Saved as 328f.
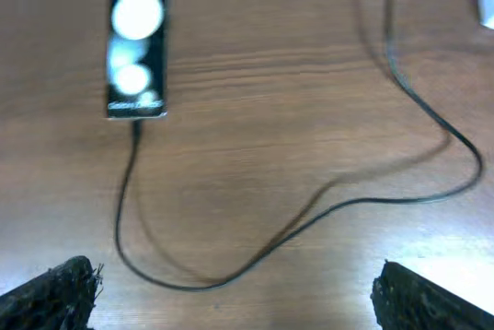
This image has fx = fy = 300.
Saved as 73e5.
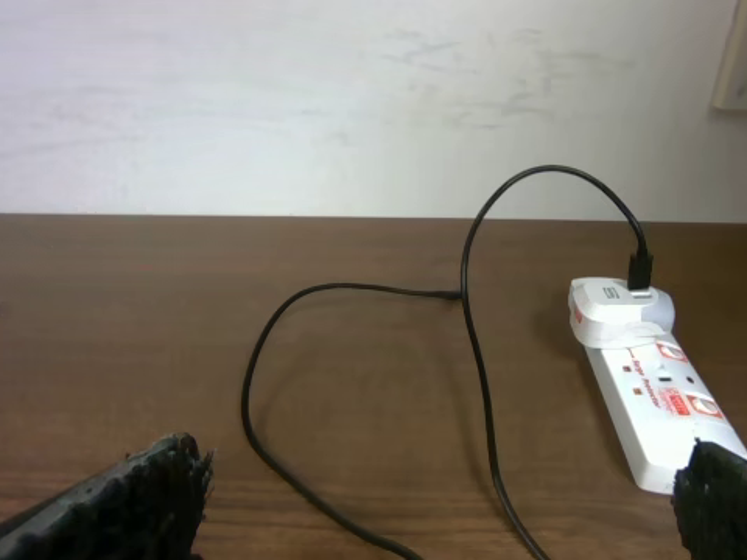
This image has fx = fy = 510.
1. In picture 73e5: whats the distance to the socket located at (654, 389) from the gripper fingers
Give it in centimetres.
27.2cm
